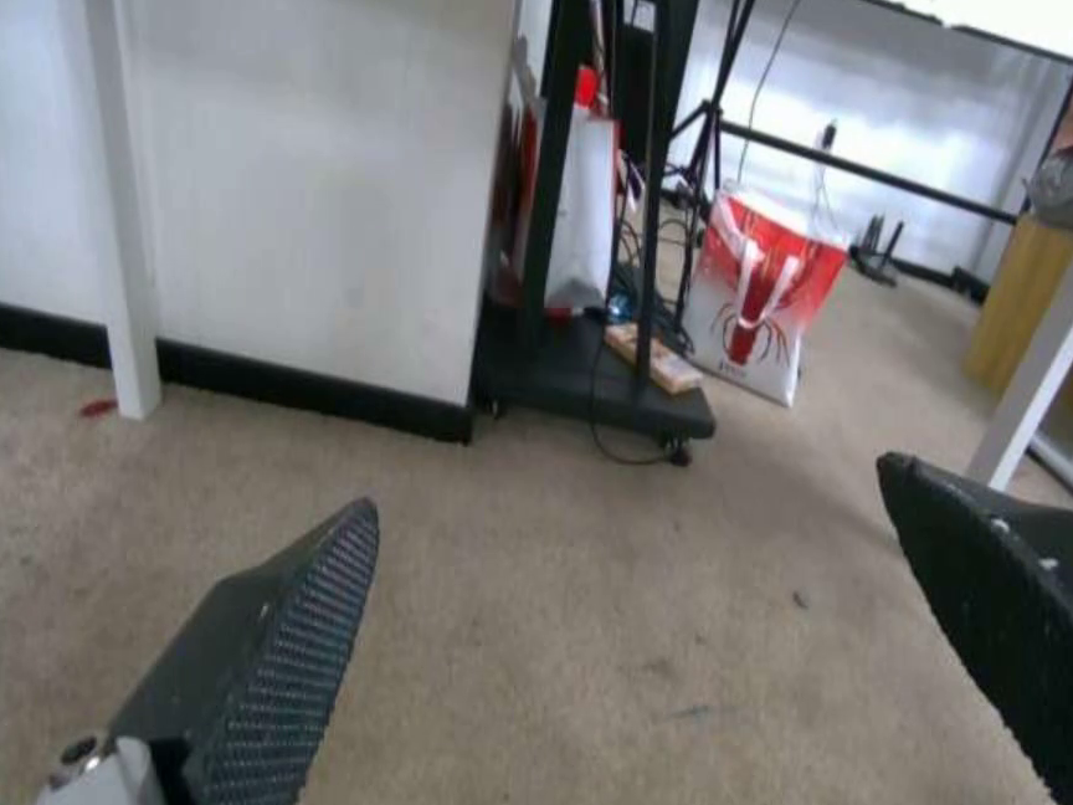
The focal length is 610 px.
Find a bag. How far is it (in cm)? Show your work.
Location: (766, 273)
Edges: (696, 270), (813, 314)
Span in pixels = √((813 − 696)² + (314 − 270)²) = 125 px
Physical span ≈ 25.3 cm
Depth = focal length × physical span ÷ span in pixels = 610 × 25.3 ÷ 125 = 123.5 cm
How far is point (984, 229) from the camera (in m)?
2.90
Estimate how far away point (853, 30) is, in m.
2.55
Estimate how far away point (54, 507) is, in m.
0.64
